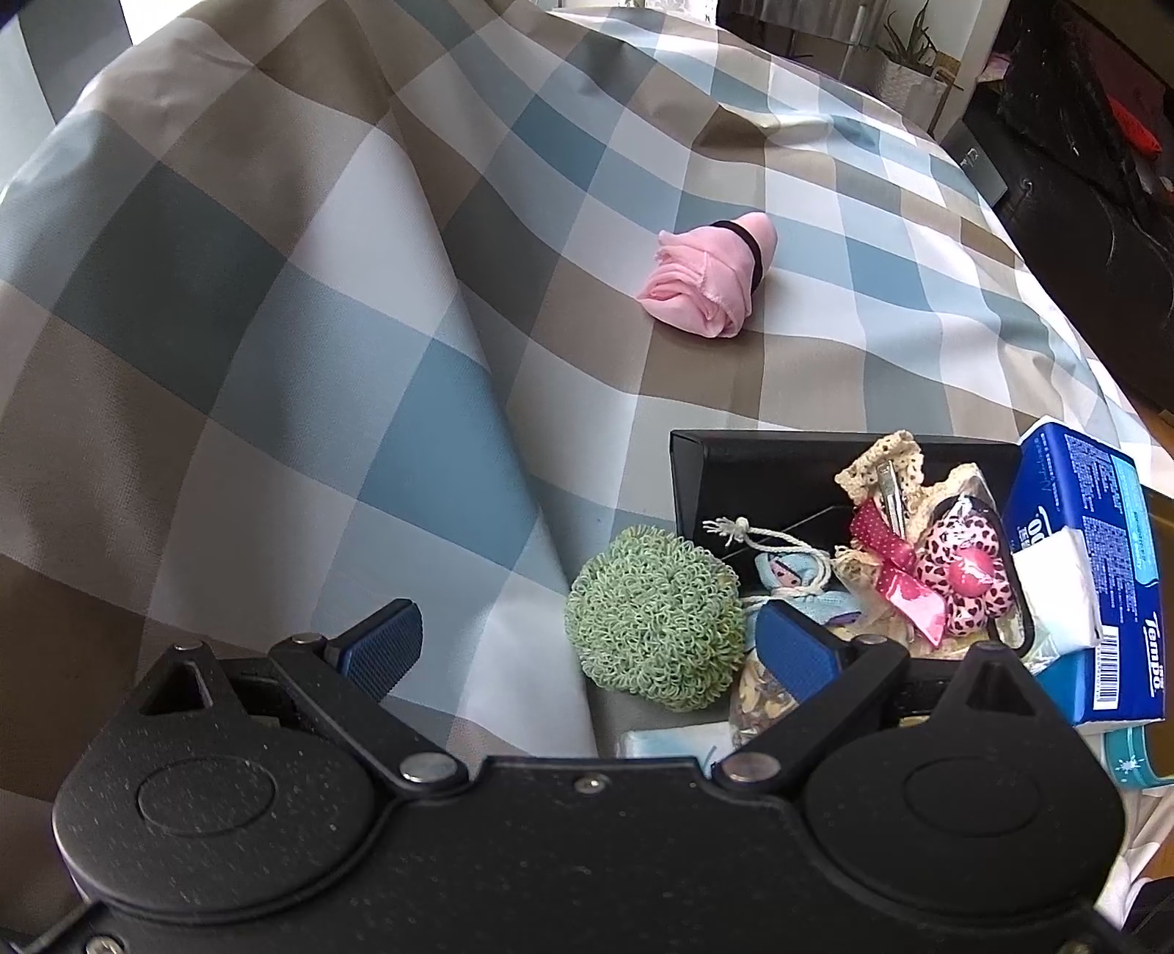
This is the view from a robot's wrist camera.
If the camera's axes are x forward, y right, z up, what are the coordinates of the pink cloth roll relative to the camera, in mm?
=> (253, 57, 101)
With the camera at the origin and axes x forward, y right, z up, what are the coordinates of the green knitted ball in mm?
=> (163, 19, -42)
